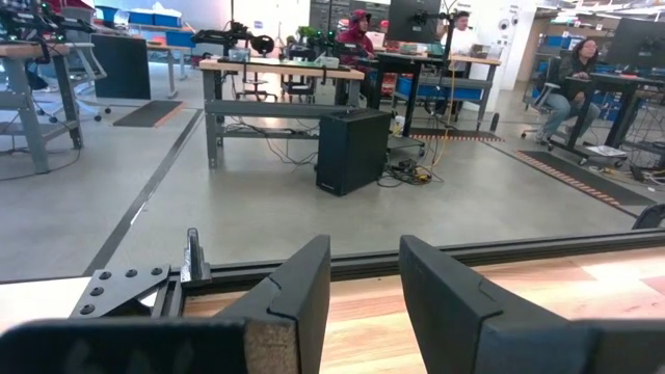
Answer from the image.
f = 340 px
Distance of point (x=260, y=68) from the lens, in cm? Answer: Approximately 236.4 cm
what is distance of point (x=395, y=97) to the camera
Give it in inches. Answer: Approximately 146.7 in
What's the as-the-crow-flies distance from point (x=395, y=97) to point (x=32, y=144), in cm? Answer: Approximately 324.4 cm
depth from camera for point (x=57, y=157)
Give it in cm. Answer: Approximately 279.7 cm
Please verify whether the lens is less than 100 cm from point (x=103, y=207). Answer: No
